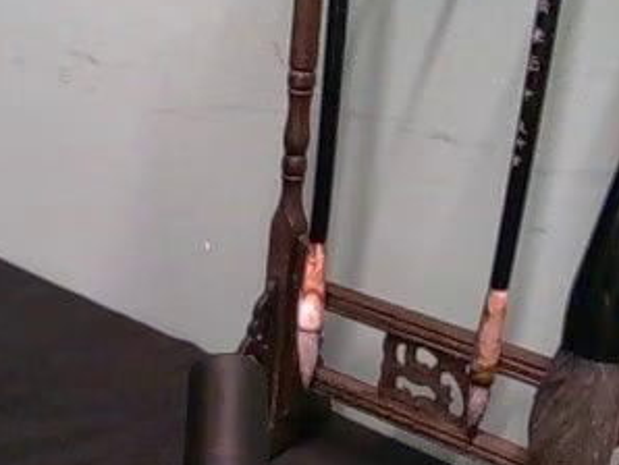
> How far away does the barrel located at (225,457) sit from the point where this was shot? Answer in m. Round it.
around 0.16 m
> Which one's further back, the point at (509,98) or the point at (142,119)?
the point at (142,119)
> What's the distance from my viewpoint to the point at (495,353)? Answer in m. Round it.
around 0.34 m
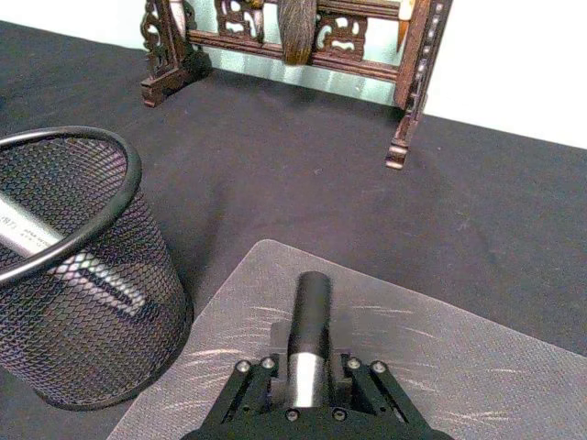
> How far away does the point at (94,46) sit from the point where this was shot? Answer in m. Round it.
around 0.49 m
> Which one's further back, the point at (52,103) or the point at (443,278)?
the point at (52,103)
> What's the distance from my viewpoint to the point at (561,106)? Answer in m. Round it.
around 0.30 m
